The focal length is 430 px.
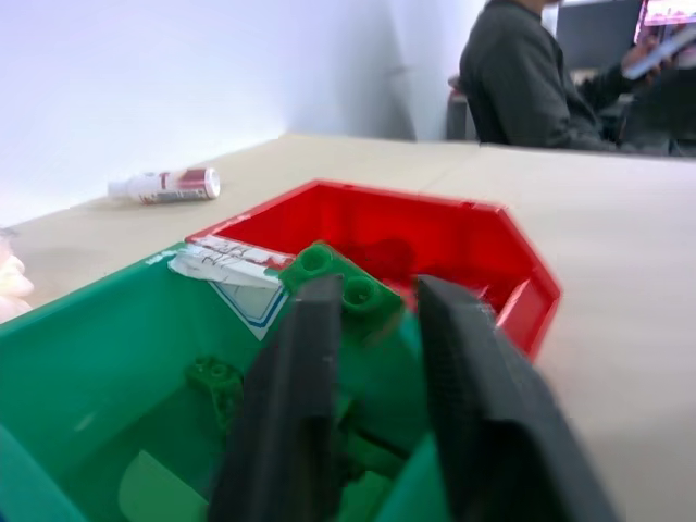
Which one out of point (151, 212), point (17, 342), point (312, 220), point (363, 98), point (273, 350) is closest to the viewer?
point (273, 350)

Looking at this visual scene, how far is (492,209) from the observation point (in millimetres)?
262

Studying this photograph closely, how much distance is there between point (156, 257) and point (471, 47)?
3.223 ft

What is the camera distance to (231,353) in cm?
23.5

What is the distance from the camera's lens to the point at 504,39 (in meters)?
0.915

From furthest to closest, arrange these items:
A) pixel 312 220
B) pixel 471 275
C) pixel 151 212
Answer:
1. pixel 151 212
2. pixel 312 220
3. pixel 471 275

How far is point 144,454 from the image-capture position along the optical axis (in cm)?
19.8

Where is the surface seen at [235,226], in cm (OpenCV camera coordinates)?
(-7.1, -2.3, 27.6)

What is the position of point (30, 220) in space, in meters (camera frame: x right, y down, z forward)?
(-0.390, -0.052, 0.524)

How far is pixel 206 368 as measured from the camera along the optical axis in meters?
0.233

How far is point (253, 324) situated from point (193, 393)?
5.4 cm

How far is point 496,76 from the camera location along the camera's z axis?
3.047 feet

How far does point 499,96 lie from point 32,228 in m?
0.891

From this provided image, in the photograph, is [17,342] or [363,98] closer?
[17,342]

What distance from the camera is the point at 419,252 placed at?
0.990 feet

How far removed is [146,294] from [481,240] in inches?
7.71

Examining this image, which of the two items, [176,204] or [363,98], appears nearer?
[176,204]

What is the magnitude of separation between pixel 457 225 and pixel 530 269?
5.3 centimetres

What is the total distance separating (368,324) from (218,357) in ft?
0.513

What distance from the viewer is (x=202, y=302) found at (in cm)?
23.5

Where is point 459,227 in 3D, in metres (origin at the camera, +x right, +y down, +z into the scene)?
(0.073, -0.022, 0.277)

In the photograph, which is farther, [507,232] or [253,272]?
[507,232]

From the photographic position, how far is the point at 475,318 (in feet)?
0.241
